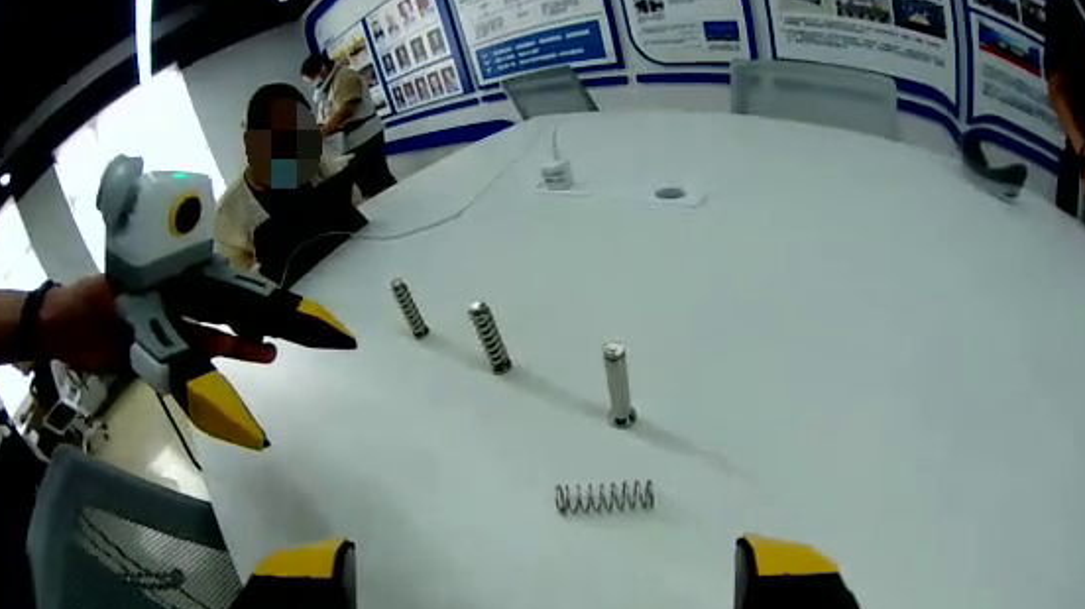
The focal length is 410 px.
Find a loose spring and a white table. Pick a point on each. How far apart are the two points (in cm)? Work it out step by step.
Loose spring: pixel (606, 498), depth ≈ 21.1 cm
White table: pixel (854, 297), depth ≈ 27.8 cm
Difference in the image plane ≈ 26.0 cm
Depth difference = 27.8 - 21.1 = 6.7 cm
Total distance = √(difference in the image plane² + depth difference²) = √(26.0² + 6.7²) = 26.8 cm
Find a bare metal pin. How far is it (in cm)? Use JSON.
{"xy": [618, 386], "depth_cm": 22.4}
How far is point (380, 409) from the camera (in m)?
0.31
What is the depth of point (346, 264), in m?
0.57
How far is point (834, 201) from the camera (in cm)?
40.7
